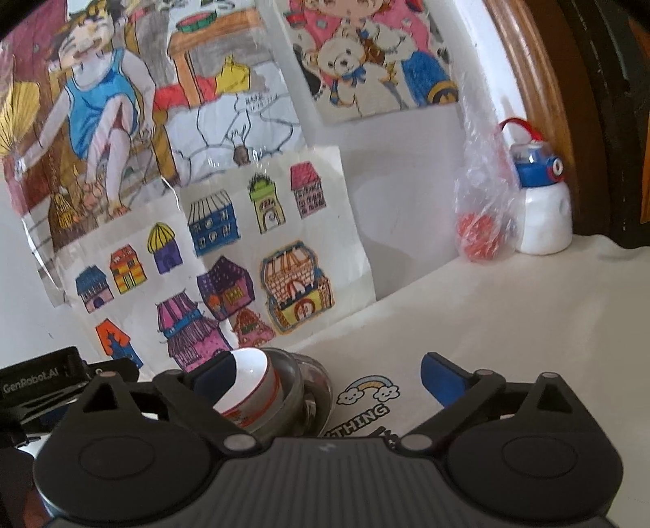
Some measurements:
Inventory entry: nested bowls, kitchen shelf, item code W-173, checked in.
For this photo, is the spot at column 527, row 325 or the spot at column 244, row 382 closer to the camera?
That would be the spot at column 244, row 382.
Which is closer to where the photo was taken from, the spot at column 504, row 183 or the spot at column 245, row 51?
The spot at column 245, row 51.
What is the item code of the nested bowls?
The item code of the nested bowls is W-173.
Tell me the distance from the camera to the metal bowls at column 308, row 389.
Approximately 0.245 metres.
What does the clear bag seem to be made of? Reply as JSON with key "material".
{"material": "plastic"}
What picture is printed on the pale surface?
A rainbow with clouds.
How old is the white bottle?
Can't tell from the photo.
